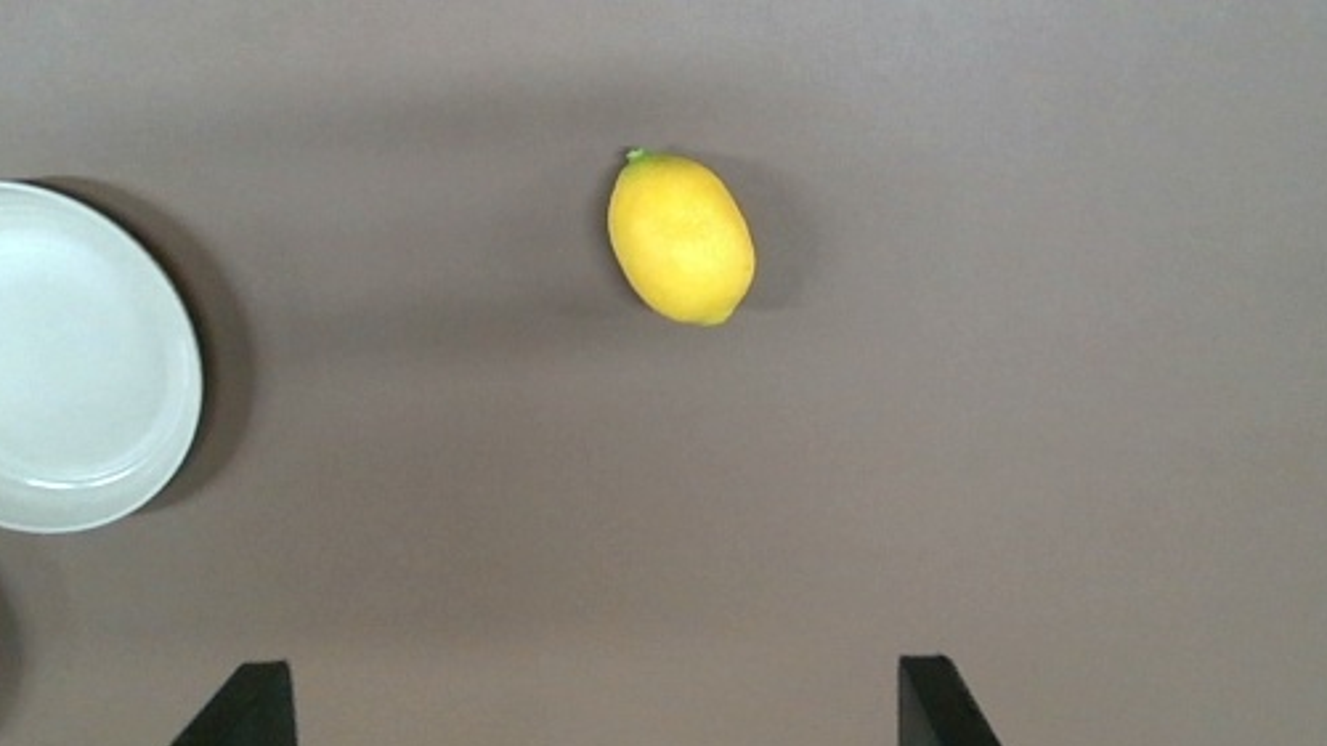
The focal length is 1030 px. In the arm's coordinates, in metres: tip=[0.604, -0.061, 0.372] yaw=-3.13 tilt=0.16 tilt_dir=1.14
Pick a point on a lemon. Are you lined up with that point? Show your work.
Lemon: at (680, 240)
Going straight down, the gripper lands at: (683, 251)
Offset right in the picture ≈ -0.002 m
Offset up in the picture ≈ 0.005 m
Picture right, in the arm's axes = (cos(yaw), sin(yaw)) = (cos(-3.13), sin(-3.13)) = (-1.000, -0.012)
Picture up, in the arm's axes = (-sin(yaw), cos(yaw)) = (0.012, -1.000)
Move = offset right * picture right + offset up * picture up = -0.002 * (-1.000, -0.012) + 0.005 * (0.012, -1.000) = (0.002, -0.005) m
Goal = tip + move = (0.604, -0.061) + (0.002, -0.005) = (0.606, -0.066) m
Length of the move = sqrt(0.002^2 + (-0.005)^2) = 0.005 m
Lined up (within 0.02 m)? 0.005 < 0.02, so yes
